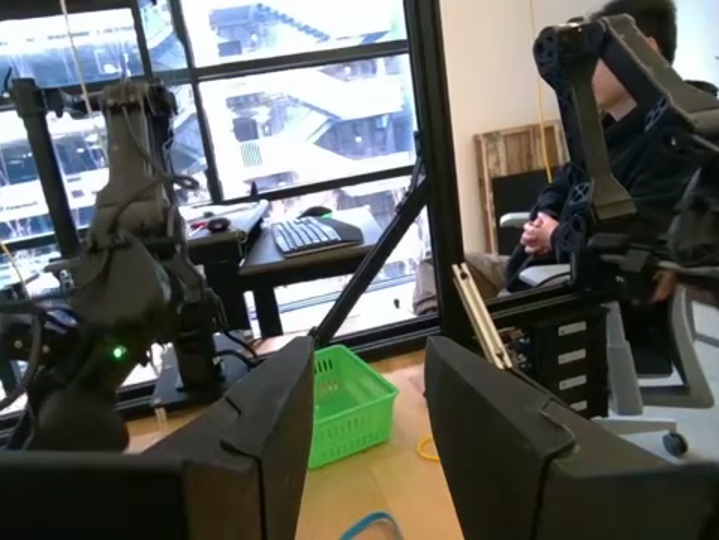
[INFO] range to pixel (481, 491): 0.078 m
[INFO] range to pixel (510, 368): 0.611 m
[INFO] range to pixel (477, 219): 3.296 m
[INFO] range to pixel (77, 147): 2.526 m
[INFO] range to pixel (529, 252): 1.324 m
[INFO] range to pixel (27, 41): 2.557 m
